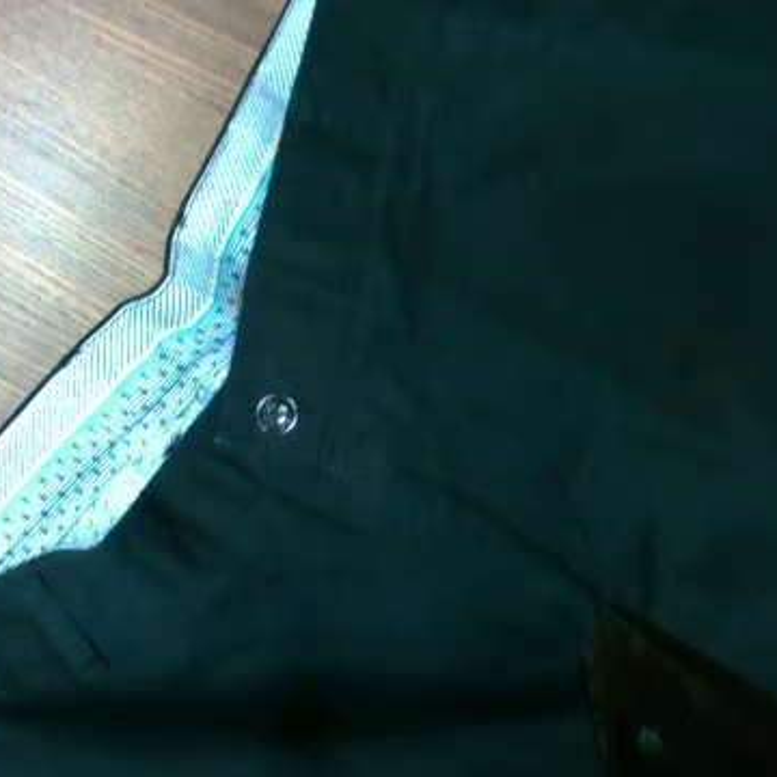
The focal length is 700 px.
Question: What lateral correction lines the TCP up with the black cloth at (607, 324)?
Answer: 13.0 cm to the right

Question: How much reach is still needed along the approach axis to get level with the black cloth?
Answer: about 19.4 cm

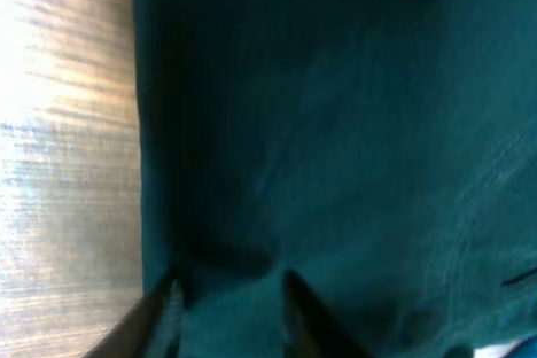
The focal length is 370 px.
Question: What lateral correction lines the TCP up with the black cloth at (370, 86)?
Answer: 4.7 cm to the right

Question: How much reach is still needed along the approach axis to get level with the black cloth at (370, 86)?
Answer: about 5.5 cm

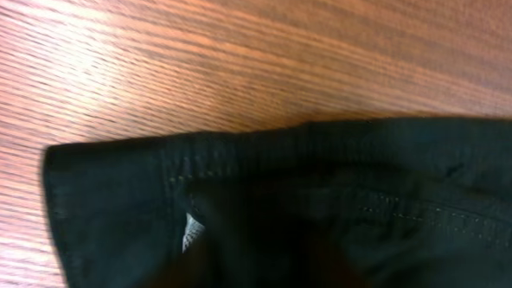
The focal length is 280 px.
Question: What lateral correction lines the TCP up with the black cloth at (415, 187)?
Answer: 7.9 cm to the right

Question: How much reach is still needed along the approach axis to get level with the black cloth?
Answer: about 4.5 cm

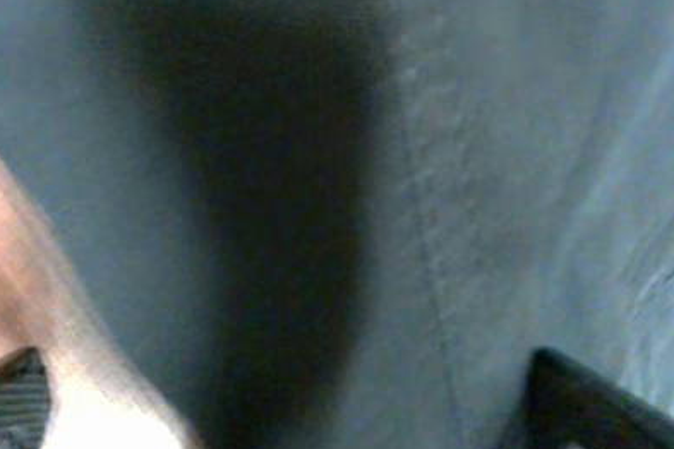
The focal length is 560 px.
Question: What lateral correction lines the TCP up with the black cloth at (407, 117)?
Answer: 2.8 cm to the right

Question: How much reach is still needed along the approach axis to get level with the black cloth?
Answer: about 5.6 cm

